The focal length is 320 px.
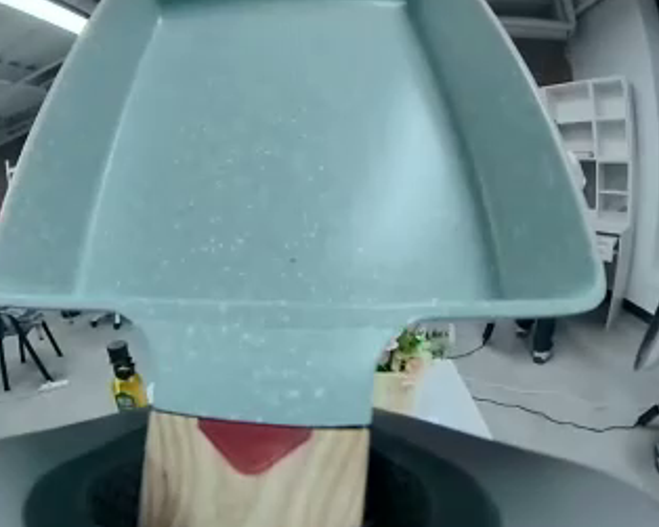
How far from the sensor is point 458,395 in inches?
24.19

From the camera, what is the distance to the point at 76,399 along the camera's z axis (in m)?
1.59

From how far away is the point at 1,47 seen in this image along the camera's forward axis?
63.66 inches

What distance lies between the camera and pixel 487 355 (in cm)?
215.6

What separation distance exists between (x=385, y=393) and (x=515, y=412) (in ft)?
4.84

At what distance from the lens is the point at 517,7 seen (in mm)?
2654

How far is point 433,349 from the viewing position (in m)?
0.61

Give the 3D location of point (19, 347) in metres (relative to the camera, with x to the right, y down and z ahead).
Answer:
(-2.572, 0.766, 1.888)

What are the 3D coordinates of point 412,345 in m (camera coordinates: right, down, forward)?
(0.155, 0.151, 0.589)

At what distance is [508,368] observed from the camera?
1984 millimetres

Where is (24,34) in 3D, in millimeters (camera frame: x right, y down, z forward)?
(-2636, -2088, 1629)

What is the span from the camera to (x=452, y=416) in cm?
55.4

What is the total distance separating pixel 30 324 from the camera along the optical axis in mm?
1646

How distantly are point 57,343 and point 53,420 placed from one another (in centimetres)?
126.9
